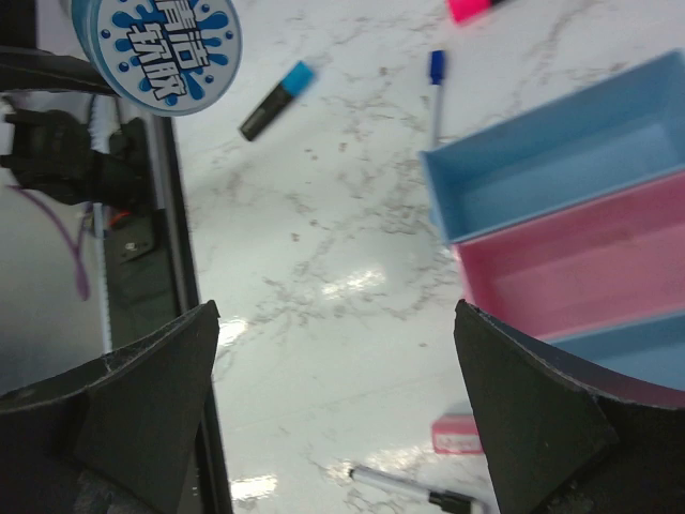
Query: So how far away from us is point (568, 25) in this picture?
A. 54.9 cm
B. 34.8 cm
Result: B
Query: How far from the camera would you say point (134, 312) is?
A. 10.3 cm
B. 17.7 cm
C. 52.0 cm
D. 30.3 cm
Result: C
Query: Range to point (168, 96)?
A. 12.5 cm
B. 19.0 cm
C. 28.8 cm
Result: B
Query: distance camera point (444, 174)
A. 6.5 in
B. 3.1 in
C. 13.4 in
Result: C
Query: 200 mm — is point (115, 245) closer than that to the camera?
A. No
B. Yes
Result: A
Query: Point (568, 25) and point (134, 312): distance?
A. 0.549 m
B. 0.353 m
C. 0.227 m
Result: A
